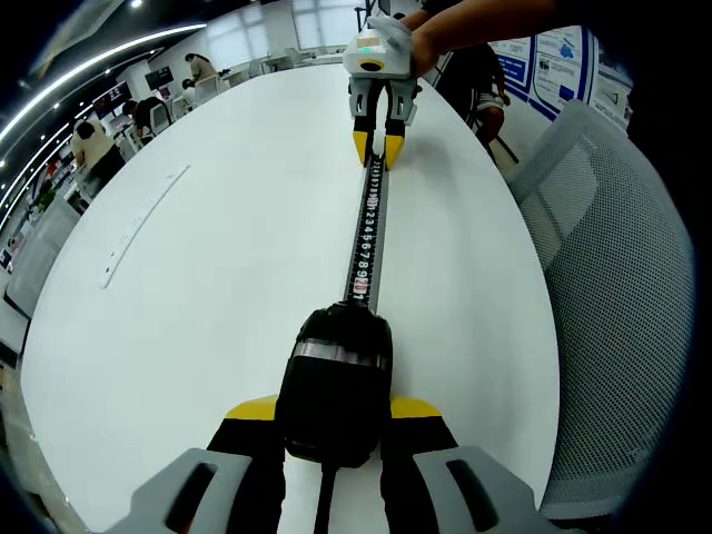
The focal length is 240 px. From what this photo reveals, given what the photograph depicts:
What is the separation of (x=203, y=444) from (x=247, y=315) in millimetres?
125

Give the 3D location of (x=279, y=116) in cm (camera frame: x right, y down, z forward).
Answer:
(-15.9, -40.4, 46.1)

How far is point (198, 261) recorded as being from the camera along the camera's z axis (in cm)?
23.2

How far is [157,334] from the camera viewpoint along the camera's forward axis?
0.189 m

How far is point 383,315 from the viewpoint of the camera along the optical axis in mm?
186

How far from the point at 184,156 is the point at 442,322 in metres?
0.634

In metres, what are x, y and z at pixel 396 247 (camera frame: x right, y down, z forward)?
(0.049, -0.032, 0.220)

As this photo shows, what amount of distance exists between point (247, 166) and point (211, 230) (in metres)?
0.146

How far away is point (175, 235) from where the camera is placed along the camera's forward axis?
0.264 metres

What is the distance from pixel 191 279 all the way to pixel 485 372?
296mm

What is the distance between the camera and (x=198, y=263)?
232 mm

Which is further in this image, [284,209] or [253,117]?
[253,117]

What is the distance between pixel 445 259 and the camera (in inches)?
8.24

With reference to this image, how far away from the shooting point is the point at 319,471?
127 mm

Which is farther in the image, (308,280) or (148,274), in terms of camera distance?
(148,274)

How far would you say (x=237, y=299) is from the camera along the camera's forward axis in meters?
0.203

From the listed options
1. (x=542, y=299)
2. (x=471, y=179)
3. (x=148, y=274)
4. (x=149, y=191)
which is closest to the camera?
(x=542, y=299)

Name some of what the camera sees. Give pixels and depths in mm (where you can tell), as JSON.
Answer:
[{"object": "grey mesh chair", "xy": [622, 279]}, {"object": "case", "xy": [335, 384], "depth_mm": 80}]
